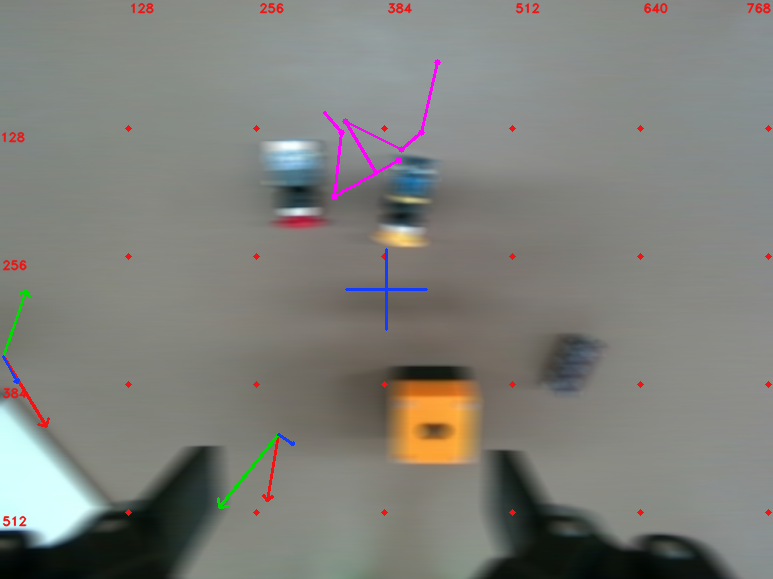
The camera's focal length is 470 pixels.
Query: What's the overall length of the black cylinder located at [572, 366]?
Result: around 2.6 inches
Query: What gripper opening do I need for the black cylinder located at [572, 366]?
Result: 1.2 inches
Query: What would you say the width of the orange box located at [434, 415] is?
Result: I'd say 2.9 inches.
